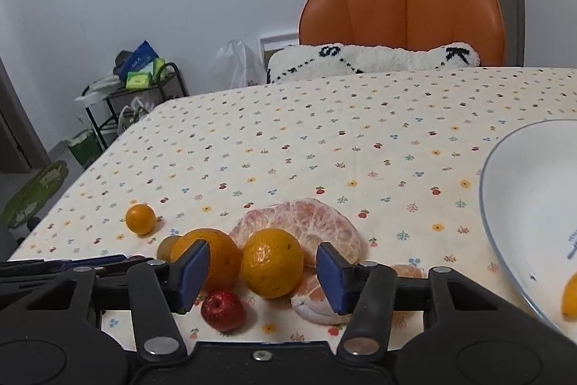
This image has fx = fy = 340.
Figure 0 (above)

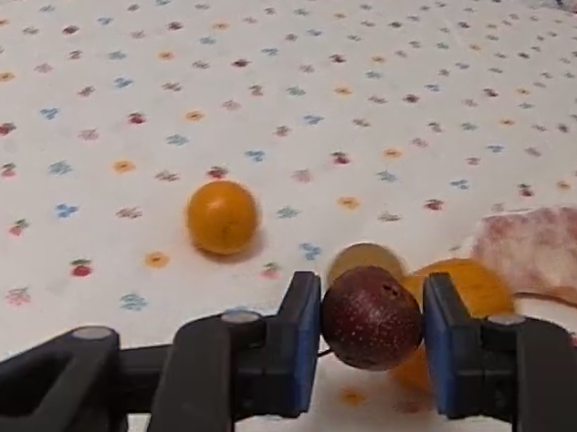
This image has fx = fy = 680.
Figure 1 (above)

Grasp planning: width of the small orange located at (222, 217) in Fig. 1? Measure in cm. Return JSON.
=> {"estimate_cm": 2.6}
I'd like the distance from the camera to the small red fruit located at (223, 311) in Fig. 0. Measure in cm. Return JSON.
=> {"estimate_cm": 17.6}
